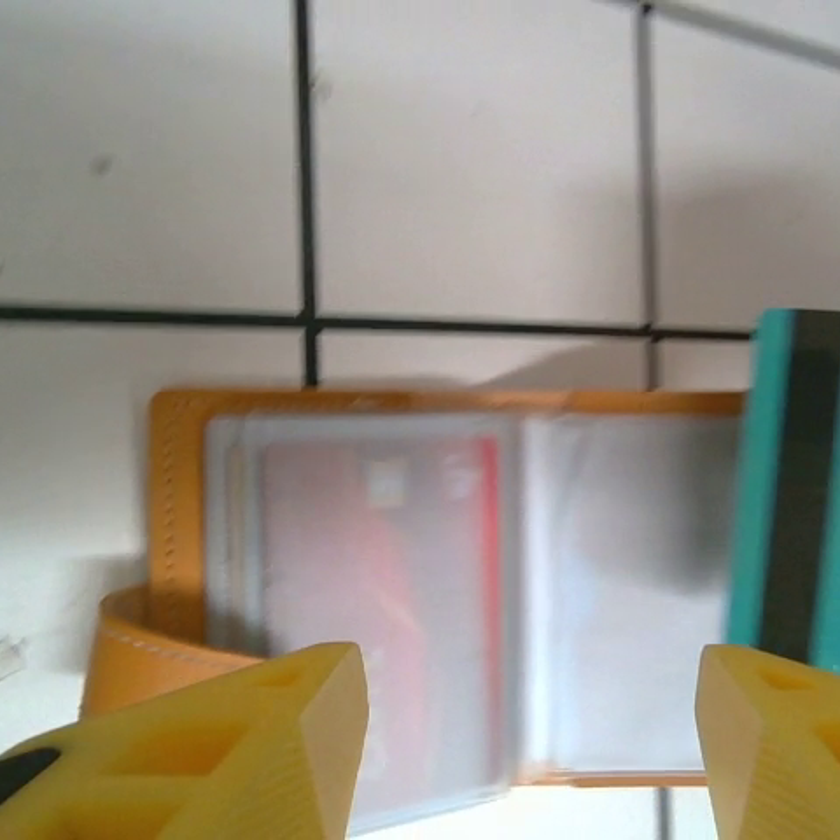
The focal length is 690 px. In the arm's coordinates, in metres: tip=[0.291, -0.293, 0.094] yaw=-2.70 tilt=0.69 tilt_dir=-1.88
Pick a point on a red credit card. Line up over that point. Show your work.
Red credit card: pixel (378, 529)
Where the gripper would land: (376, 582)
Offset right in the image ~ 0.000 m
Offset up in the image ~ 0.012 m
Image right, in the arm's axes = (cos(yaw), sin(yaw)) = (cos(-2.70), sin(-2.70)) = (-0.904, -0.427)
Image up, in the arm's axes = (-sin(yaw), cos(yaw)) = (0.427, -0.904)
Move = offset right * image right + offset up * image up = 0.000 * (-0.904, -0.427) + 0.012 * (0.427, -0.904) = (0.005, -0.011) m
New position = tip + move = (0.291, -0.293) + (0.005, -0.011) = (0.296, -0.304) m
Length of the move = sqrt(0.005**2 + (-0.011)**2) = 0.012 m
Lined up before the move (within 0.02 m)? 0.012 < 0.02, so yes
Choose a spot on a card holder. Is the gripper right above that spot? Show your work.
Card holder: pixel (527, 543)
Where the gripper would land: (376, 582)
Offset right in the image ~ 0.039 m
Offset up in the image ~ 0.006 m
Image right, in the arm's axes = (cos(yaw), sin(yaw)) = (cos(-2.70), sin(-2.70)) = (-0.904, -0.427)
Image up, in the arm's axes = (-sin(yaw), cos(yaw)) = (0.427, -0.904)
Move = offset right * image right + offset up * image up = 0.039 * (-0.904, -0.427) + 0.006 * (0.427, -0.904) = (-0.033, -0.022) m
New position = tip + move = (0.291, -0.293) + (-0.033, -0.022) = (0.258, -0.315) m
Length of the move = sqrt((-0.033)**2 + (-0.022)**2) = 0.040 m
Lined up (within 0.02 m)? 0.040 >= 0.02, so no
